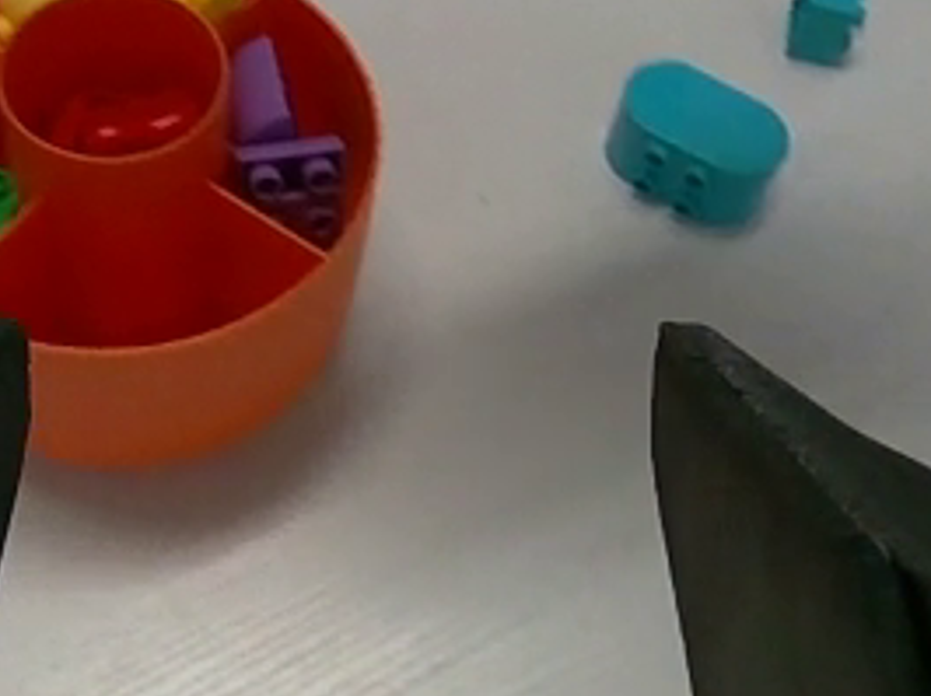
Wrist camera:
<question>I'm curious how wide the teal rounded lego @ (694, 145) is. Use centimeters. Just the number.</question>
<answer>5.8</answer>
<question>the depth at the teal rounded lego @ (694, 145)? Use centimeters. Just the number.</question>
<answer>48.8</answer>
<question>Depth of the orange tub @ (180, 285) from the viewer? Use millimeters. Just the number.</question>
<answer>409</answer>
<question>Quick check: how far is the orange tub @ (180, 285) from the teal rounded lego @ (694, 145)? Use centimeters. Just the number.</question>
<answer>19.3</answer>
